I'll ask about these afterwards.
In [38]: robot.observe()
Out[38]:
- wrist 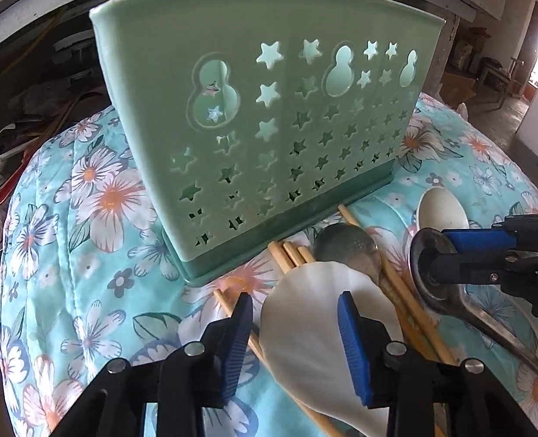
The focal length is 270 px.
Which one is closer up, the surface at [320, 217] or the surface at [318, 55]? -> surface at [318, 55]
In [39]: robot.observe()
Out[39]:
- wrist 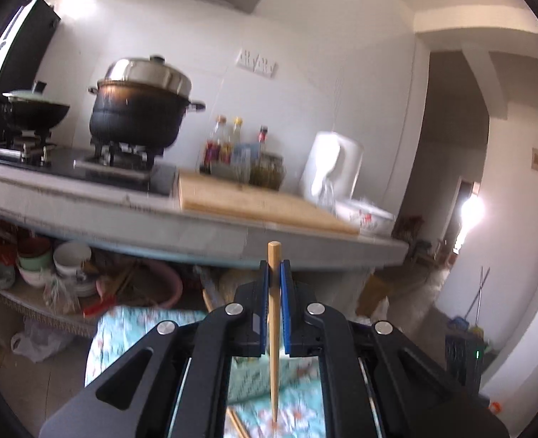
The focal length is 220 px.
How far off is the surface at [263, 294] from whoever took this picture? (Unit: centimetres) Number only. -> 9.5
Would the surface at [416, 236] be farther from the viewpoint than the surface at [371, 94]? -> yes
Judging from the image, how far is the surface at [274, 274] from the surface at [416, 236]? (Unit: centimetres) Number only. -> 503.7
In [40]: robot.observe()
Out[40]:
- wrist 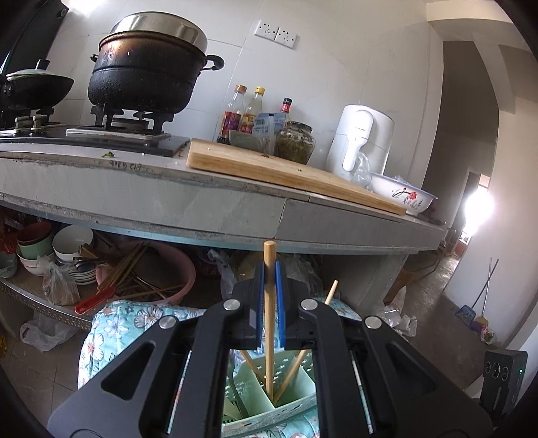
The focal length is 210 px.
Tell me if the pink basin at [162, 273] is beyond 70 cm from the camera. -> no
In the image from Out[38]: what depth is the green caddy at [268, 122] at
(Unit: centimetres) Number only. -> 10.9
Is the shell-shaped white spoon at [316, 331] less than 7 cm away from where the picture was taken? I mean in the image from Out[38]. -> no
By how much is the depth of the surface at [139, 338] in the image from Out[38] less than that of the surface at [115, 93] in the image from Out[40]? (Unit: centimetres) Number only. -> 13.6
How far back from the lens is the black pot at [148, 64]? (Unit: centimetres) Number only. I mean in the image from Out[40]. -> 25.7
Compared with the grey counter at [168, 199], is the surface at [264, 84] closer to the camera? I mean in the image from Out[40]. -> no
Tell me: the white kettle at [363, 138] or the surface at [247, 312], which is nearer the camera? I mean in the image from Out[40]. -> surface at [247, 312]
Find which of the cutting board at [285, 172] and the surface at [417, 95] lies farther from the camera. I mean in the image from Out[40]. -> surface at [417, 95]
